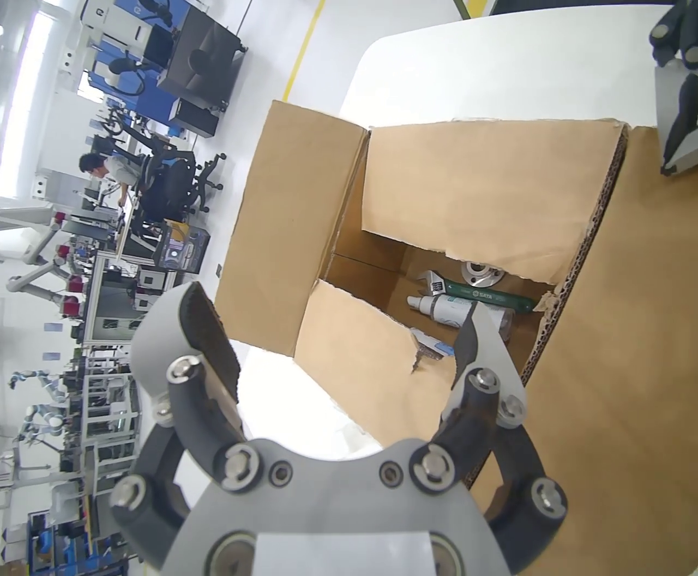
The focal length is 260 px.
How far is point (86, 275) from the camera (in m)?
3.05
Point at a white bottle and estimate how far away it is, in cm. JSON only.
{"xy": [444, 307], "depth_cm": 35.9}
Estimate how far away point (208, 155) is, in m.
3.15
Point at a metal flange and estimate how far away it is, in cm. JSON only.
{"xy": [480, 273], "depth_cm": 34.2}
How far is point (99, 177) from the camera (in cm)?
271.6
